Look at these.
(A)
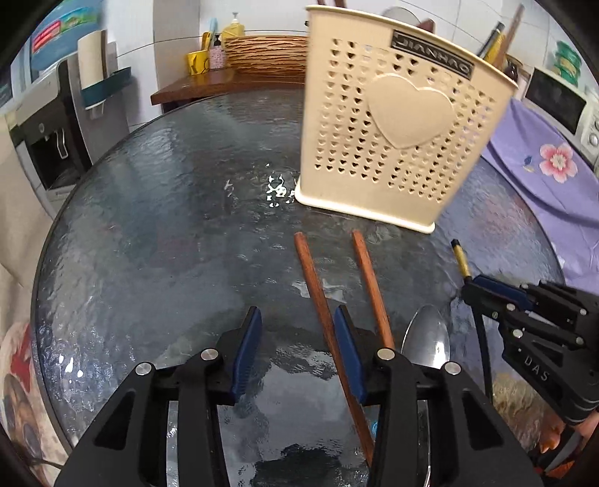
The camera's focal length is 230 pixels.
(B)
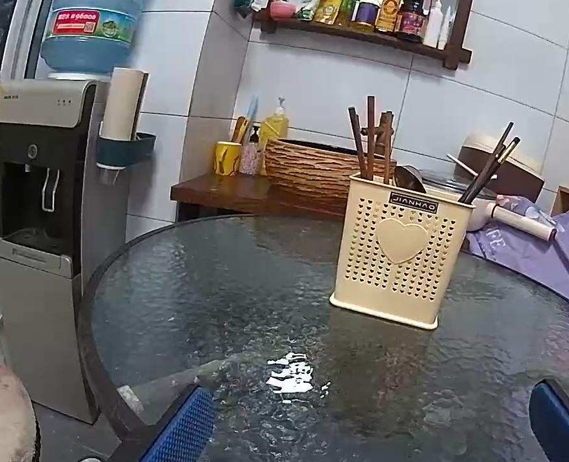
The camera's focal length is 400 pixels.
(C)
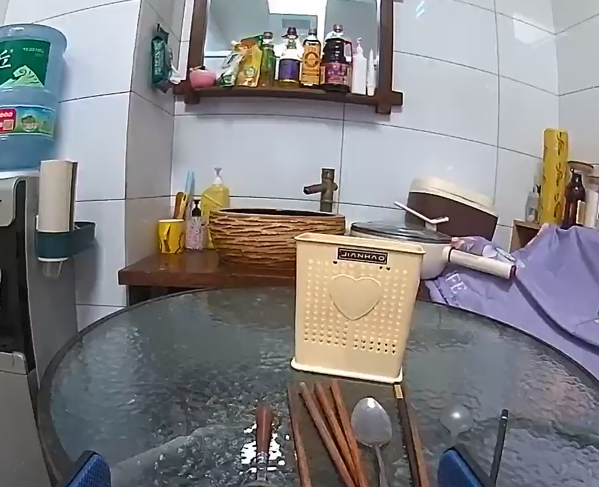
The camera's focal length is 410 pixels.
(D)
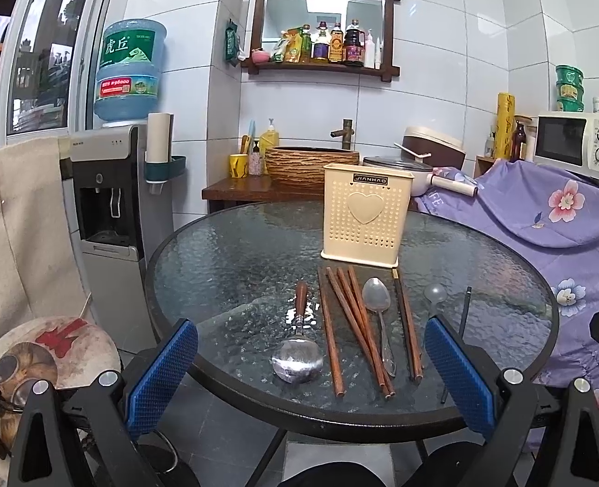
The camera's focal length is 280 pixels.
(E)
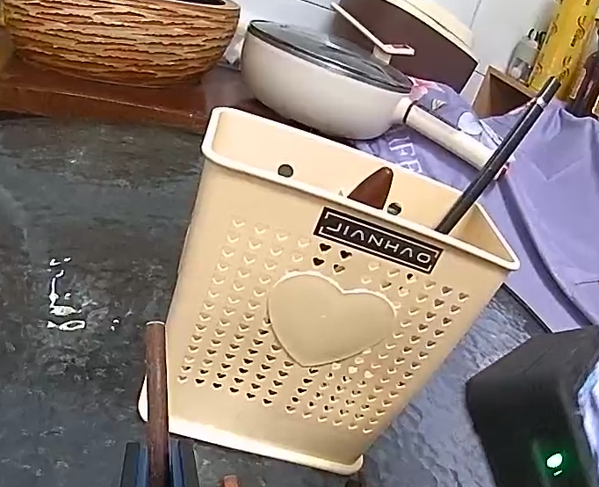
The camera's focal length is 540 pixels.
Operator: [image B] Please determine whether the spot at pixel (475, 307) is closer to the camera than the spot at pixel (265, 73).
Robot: Yes
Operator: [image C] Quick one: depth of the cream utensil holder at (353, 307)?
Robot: I'd estimate 44.3 cm.
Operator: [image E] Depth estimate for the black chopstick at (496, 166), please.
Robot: 27.2 cm, roughly.
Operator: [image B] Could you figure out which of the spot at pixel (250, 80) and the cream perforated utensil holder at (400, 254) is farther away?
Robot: Looks like the spot at pixel (250, 80).
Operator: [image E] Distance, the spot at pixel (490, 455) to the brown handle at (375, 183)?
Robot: About 11.2 cm.
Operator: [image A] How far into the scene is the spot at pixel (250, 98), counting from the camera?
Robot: The camera is 38.8 cm from the spot at pixel (250, 98).
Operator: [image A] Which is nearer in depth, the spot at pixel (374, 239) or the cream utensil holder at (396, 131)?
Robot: The nearer one is the cream utensil holder at (396, 131).
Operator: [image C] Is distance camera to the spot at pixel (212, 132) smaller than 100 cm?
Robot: No
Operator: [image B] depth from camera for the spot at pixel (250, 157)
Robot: About 130.0 cm.
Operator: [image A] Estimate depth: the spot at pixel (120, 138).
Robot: That's 55.9 cm.
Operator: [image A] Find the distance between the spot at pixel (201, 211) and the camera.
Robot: About 18.2 cm.
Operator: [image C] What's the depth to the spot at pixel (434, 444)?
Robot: Close to 32.6 cm.
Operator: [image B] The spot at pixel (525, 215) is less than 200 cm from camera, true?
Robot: Yes
